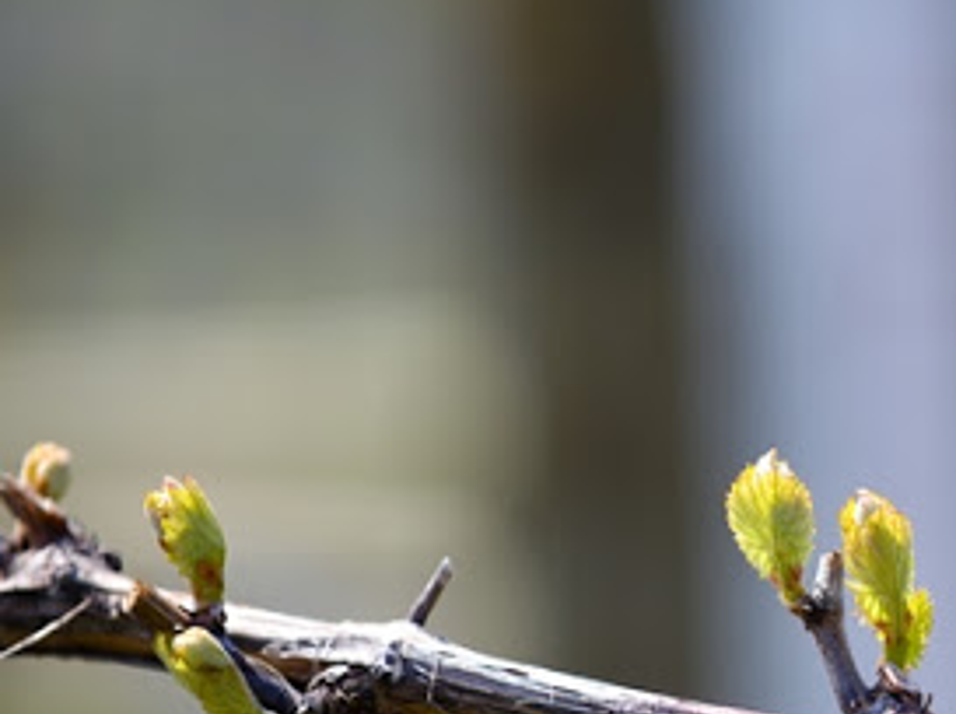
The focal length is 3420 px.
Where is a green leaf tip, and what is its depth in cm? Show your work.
Position in the image: (887, 579)
Edge pixels: (859, 491), (912, 666)
Size in the image = sqrt((912 - 859)**2 + (666 - 491)**2) = 183 px
Actual size ~ 2.2 cm
Distance from the camera = focal length * actual size / size in the image = 3420 * 2.2 / 183 = 41.1 cm
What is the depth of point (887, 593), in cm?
40.9
